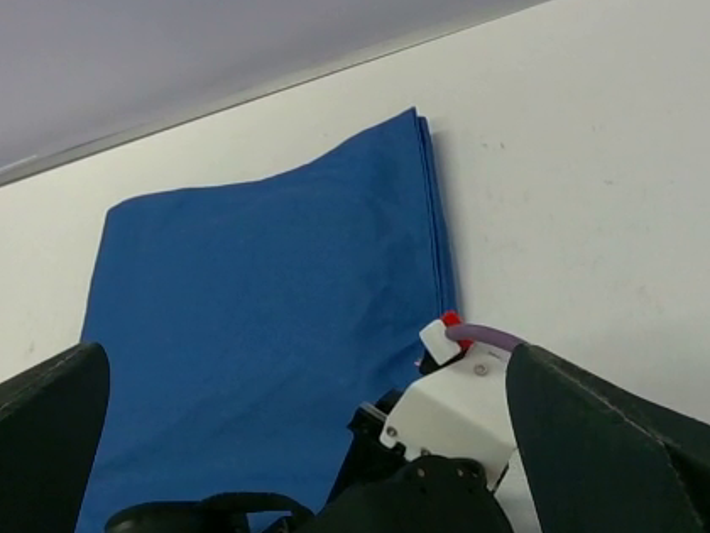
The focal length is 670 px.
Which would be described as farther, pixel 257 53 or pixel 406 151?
pixel 257 53

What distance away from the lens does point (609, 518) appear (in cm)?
9.9

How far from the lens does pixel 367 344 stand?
1.803 feet

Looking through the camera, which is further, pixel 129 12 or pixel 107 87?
pixel 107 87

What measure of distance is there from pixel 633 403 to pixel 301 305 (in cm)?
51.4

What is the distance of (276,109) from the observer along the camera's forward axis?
0.778 metres

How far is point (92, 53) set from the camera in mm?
802

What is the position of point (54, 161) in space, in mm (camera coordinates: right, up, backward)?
(-440, 154, -943)

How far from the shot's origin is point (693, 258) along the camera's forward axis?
50.5 cm

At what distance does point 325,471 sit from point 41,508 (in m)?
0.425

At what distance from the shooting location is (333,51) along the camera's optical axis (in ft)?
2.685

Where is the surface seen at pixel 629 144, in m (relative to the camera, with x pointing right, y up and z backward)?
(0.230, 0.102, -0.574)

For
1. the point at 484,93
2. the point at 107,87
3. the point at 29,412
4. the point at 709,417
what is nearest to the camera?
the point at 29,412

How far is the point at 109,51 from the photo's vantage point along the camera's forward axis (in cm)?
80.0

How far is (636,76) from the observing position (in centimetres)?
60.7

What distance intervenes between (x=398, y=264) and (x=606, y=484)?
18.56 inches

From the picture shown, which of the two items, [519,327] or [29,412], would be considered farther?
[519,327]

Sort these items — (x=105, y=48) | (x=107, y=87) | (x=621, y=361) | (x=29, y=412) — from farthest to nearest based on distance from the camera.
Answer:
(x=107, y=87) > (x=105, y=48) > (x=621, y=361) > (x=29, y=412)

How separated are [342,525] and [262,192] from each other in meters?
0.502

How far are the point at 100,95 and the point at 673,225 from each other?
2.311ft

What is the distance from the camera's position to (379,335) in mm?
545

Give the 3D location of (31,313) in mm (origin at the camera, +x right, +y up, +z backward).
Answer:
(-388, -57, -770)

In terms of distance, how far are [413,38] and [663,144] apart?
0.336 meters
